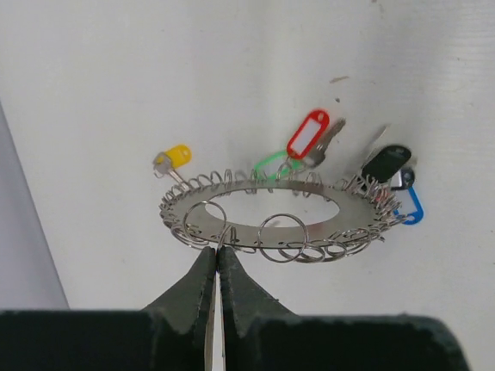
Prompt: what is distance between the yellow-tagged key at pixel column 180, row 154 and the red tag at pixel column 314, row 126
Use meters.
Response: 0.151 m.

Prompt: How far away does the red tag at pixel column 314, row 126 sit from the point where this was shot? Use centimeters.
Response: 29.8 cm.

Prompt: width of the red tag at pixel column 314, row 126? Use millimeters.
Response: 20 mm.

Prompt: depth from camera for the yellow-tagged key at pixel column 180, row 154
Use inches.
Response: 14.9 in.

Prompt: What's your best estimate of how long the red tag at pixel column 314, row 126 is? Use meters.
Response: 0.050 m.

